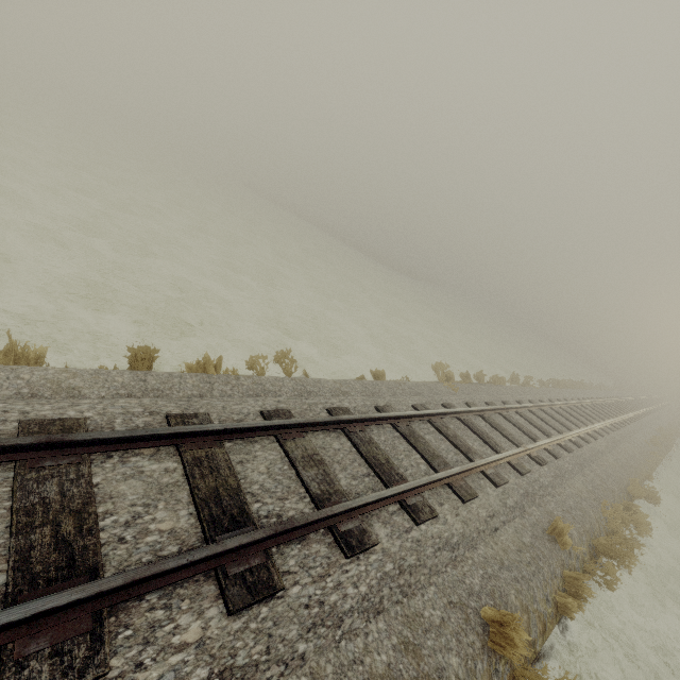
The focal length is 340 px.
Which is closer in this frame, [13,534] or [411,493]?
[13,534]

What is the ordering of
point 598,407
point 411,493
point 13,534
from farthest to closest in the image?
point 598,407 → point 411,493 → point 13,534

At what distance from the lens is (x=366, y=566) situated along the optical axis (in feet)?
12.8

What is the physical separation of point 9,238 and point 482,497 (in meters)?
13.4

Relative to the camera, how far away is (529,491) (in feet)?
24.2

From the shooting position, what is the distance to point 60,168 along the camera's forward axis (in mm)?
17547

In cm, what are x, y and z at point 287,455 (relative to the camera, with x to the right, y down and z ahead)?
(-75, 164, 484)

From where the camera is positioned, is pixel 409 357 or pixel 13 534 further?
pixel 409 357

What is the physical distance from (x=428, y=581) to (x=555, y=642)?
2.89m

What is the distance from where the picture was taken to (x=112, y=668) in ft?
7.59

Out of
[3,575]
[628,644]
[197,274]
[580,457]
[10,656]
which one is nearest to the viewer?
[10,656]

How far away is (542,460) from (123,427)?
31.4 feet

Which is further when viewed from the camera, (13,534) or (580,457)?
(580,457)

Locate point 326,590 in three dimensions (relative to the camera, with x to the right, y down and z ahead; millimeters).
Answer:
(-135, 2541, 3453)

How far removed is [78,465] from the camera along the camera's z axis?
3354 millimetres

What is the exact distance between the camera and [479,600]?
4.37 metres

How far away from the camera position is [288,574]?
341 cm

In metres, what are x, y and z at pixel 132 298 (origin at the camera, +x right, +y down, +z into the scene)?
(-5.83, -1.18, 9.55)

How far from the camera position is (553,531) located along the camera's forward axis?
21.1 feet

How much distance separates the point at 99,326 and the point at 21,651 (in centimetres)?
695

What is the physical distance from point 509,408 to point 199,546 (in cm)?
1093
